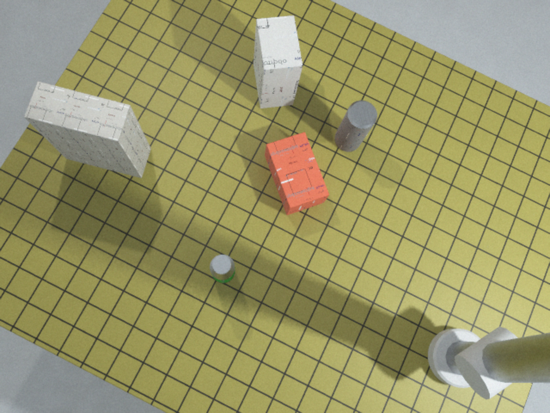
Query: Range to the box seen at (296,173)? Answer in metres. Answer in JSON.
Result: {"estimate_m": 0.963}
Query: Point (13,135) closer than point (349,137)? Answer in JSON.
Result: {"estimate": false}
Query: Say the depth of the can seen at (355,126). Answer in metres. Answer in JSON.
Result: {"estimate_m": 0.922}
